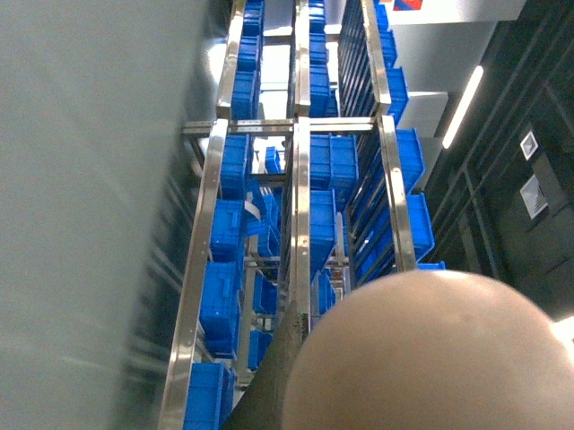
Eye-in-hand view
Find the distance between the spot at (403, 353) and the camera. [mm]
69
What distance is the spot at (352, 348) from the camera at (mm)?
75
Can you measure the spot at (348, 376) to the spot at (418, 310) (mm)?
20
How far is the spot at (318, 369) from me, looking through this camera (mm)?
77
Along the viewing direction, how far away is the spot at (393, 412) (mm)?
64
Depth of the spot at (418, 310) from the viewer (mm)?
74
Would you say the spot at (348, 376) sits under 29 millimeters away from the camera?
No
